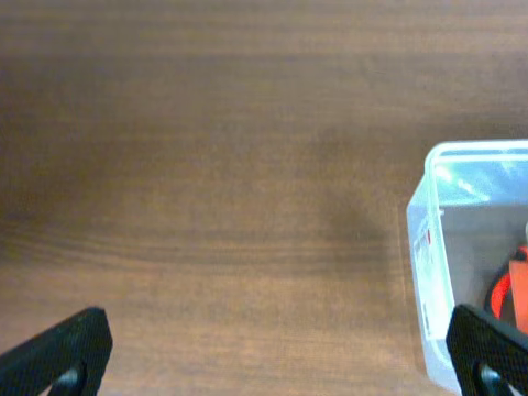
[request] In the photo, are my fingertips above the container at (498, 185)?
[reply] no
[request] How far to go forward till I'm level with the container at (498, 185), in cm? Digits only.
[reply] 22.2
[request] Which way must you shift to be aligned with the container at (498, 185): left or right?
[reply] right
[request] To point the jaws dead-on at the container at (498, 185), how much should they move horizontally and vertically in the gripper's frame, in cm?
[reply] right 19.6; down 5.8
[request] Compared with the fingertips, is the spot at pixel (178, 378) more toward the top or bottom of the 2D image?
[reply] bottom
